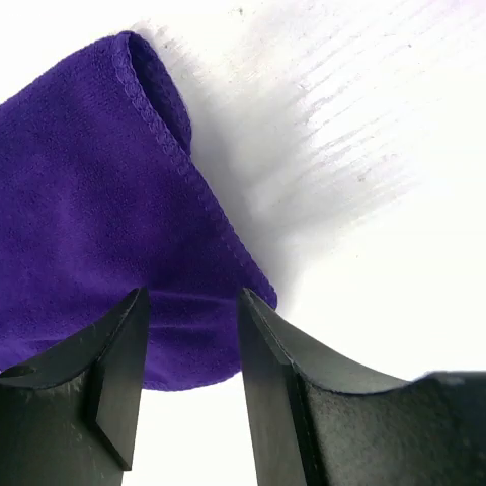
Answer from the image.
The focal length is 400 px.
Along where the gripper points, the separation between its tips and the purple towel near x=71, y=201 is 1 in.
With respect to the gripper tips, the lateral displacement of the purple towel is 2 in left.
